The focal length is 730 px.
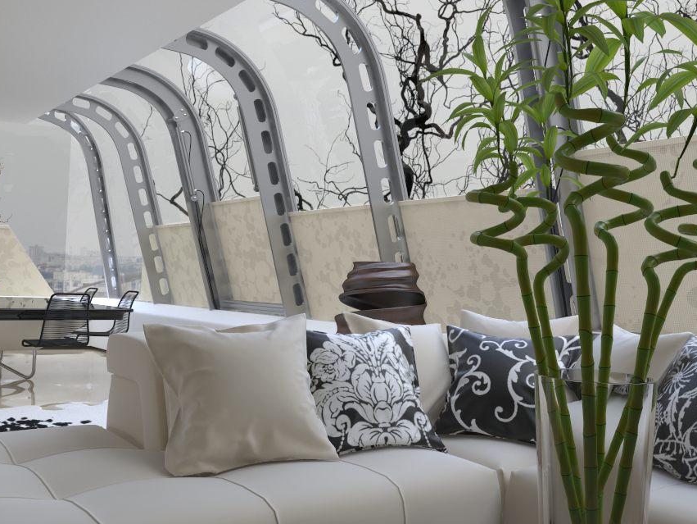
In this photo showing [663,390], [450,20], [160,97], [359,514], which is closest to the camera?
[359,514]

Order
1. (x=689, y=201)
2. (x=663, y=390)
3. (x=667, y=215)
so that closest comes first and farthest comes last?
(x=689, y=201), (x=667, y=215), (x=663, y=390)

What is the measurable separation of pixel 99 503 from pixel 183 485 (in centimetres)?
25

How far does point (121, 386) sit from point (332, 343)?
0.89 metres

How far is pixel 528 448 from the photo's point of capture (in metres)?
2.79

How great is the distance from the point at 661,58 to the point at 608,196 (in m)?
3.00

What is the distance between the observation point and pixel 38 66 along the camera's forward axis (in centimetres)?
632

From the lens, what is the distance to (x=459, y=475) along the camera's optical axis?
8.08 feet

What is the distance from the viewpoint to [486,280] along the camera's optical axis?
17.1 ft

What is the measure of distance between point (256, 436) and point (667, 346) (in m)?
1.49

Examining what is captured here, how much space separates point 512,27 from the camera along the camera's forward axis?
423 centimetres

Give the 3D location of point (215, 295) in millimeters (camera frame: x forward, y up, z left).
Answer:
(8175, -379, 1499)

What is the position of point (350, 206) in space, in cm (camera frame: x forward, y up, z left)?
(617, 47, -1)

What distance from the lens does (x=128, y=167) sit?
359 inches

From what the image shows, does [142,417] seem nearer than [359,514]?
No

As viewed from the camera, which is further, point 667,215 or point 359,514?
point 359,514

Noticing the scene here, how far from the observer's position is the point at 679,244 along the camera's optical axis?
115 cm

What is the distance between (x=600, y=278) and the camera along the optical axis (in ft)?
14.7

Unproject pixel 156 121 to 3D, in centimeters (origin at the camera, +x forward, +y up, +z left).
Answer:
(860, 167, 230)

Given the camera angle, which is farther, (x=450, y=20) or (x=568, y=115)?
(x=450, y=20)

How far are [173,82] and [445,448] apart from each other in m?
5.98

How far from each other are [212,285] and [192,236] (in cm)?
79

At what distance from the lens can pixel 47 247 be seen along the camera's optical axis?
34.4 feet
